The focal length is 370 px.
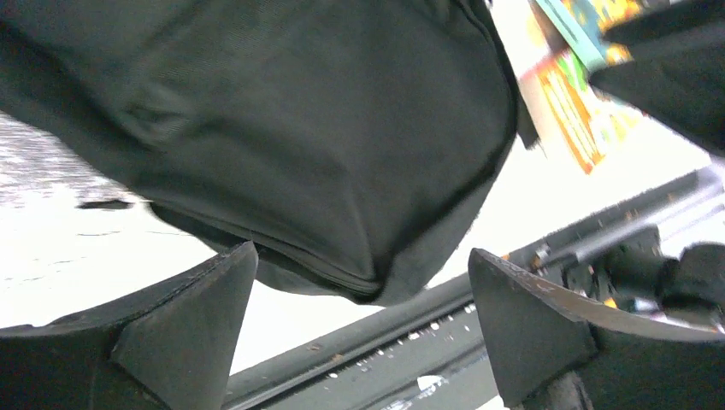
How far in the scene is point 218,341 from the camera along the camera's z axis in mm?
114

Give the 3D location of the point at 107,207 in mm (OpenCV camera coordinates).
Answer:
(-175, -1, 248)

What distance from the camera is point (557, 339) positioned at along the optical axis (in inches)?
3.14

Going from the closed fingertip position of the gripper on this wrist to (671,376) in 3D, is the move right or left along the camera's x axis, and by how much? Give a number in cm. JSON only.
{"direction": "right", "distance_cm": 4.6}

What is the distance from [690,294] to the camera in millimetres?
375

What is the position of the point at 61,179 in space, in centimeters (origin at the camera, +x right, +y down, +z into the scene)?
(-19.7, -1.9, 23.6)

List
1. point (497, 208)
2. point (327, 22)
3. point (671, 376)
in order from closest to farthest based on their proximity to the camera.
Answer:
point (671, 376)
point (327, 22)
point (497, 208)

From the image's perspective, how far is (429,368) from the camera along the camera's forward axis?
37.6 cm

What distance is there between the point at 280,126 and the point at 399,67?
108 mm

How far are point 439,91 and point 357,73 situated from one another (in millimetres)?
65

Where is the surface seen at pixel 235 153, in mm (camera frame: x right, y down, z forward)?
(-83, -36, 235)

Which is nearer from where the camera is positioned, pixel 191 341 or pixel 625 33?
pixel 191 341

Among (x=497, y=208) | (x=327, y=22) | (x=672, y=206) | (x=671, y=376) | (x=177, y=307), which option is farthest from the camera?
(x=672, y=206)

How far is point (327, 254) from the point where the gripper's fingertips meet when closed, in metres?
0.068

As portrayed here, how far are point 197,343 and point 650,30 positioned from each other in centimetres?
28.9

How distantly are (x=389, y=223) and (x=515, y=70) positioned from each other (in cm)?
24.8

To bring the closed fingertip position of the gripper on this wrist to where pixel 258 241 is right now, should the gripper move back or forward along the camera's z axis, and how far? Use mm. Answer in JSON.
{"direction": "forward", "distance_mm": 51}

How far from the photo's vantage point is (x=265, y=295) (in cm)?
29.9

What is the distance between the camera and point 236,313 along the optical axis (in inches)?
5.10

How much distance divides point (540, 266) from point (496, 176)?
23.3 centimetres

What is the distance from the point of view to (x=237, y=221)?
201mm

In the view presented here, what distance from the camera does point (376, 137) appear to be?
28.3 cm

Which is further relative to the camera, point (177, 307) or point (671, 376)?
point (177, 307)

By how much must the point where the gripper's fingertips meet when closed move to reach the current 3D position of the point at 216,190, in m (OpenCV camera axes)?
(-0.083, -0.030, 0.063)

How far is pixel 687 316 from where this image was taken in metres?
0.381

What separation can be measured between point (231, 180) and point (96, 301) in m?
0.134

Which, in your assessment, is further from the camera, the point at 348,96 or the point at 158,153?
the point at 348,96
